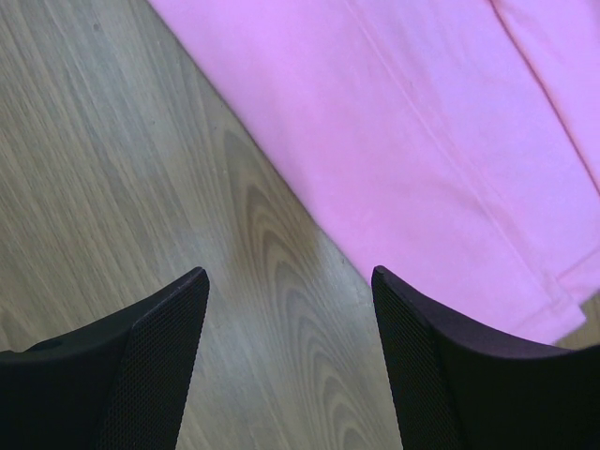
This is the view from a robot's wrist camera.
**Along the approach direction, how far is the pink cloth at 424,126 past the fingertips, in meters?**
0.112

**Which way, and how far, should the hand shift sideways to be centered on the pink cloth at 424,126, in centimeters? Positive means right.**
8.2

